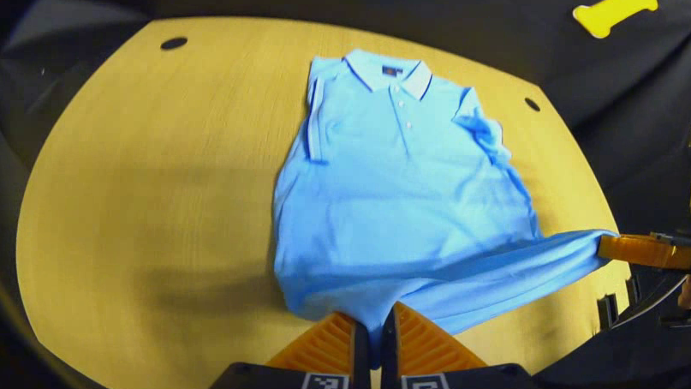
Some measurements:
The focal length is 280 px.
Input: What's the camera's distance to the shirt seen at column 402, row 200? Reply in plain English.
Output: The depth is 31.2 cm.
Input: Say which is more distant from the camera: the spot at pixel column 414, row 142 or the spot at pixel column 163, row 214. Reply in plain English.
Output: The spot at pixel column 414, row 142 sits farther back.
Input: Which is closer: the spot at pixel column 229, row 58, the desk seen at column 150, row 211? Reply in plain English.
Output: The desk seen at column 150, row 211 is closer to the camera.
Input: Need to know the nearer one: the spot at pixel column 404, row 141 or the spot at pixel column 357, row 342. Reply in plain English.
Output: The nearer one is the spot at pixel column 357, row 342.
